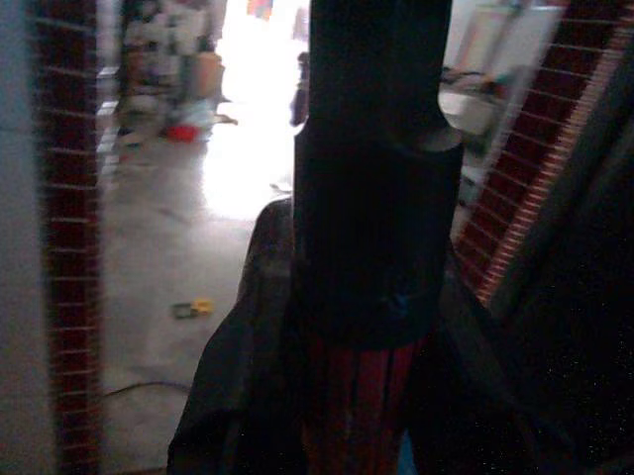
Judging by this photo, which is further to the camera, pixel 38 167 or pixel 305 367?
pixel 38 167

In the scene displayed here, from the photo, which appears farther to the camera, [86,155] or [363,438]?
[86,155]

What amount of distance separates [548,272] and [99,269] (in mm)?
932

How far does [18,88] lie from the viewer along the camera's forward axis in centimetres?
45.6

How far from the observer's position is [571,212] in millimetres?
884

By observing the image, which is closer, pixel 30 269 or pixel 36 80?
pixel 36 80

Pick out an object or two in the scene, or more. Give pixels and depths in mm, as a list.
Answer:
- red handle (357, 405): 66 mm

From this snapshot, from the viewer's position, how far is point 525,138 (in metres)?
0.923

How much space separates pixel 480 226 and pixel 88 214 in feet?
2.835

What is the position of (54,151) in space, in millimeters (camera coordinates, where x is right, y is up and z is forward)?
(-329, 105, 500)

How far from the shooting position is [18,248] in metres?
0.548

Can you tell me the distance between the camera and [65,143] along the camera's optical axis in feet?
1.637

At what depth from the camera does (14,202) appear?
51.8 cm

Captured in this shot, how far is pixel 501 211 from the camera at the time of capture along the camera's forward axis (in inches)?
37.94

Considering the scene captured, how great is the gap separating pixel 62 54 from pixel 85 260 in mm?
280

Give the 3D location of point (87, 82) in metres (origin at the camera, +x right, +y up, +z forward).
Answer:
(-0.272, 0.181, 0.471)

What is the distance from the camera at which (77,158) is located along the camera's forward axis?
512mm

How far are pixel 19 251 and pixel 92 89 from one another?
0.833ft
